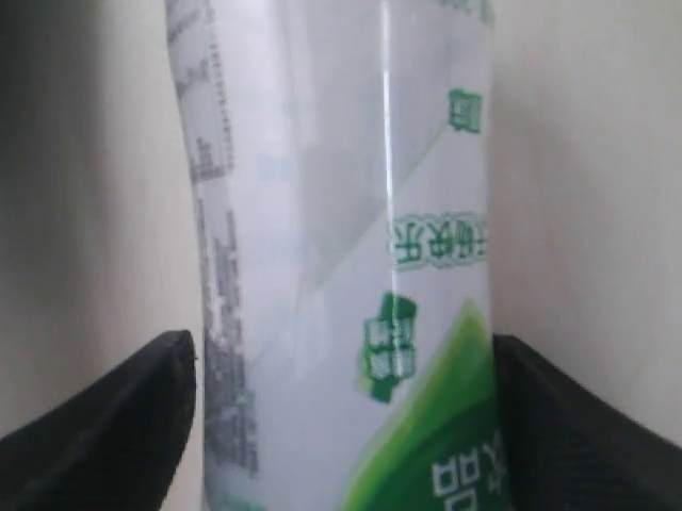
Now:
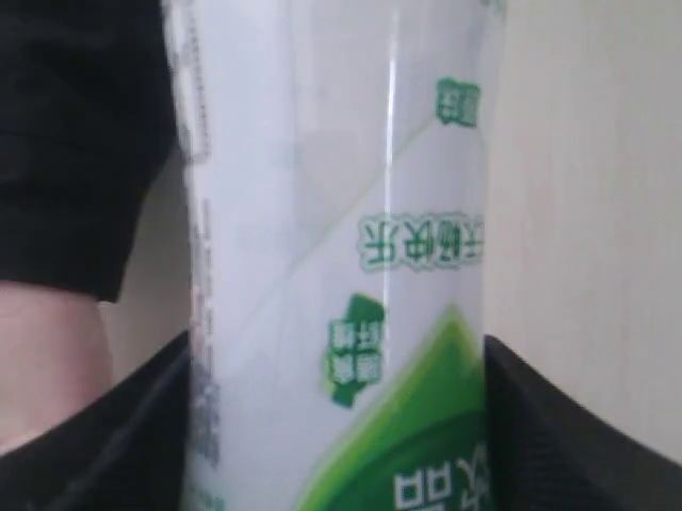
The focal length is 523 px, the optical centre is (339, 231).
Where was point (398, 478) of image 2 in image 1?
moved
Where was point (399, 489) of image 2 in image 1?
moved
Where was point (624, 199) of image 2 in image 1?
[676, 22]
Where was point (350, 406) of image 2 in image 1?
moved
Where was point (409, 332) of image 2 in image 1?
moved
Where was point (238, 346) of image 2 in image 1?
moved
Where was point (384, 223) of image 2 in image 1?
moved
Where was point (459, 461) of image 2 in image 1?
moved
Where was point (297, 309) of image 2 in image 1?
moved
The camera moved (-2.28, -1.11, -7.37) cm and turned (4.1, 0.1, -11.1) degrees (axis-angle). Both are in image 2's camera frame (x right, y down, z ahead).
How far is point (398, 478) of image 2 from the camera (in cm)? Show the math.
In image 1: it moved, so can't triangulate
Depth ≈ 7.5 cm
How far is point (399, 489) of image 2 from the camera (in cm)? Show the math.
In image 1: it moved, so can't triangulate
Depth ≈ 7.5 cm
